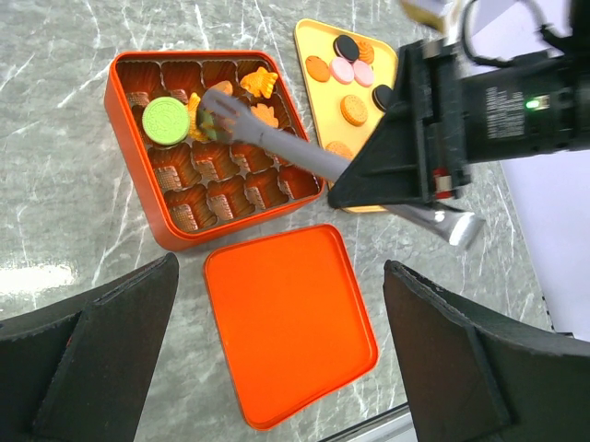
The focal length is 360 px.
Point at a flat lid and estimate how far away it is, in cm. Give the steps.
Location: (290, 322)
Edge pixels: (268, 236), (315, 400)
Size in the image = √((315 - 268)² + (400 - 236)²) = 171 px
Actual size ≈ 18.8 cm
Distance = focal length × actual size / size in the image = 360 × 18.8 / 171 = 39.6 cm
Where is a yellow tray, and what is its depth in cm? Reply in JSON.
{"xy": [309, 41], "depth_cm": 54.4}
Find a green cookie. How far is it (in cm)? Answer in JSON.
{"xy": [167, 121], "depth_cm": 33.3}
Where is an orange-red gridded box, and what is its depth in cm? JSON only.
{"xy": [124, 138], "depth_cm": 33.6}
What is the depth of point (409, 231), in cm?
55.0
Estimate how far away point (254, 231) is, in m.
0.411
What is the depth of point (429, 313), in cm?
9.9
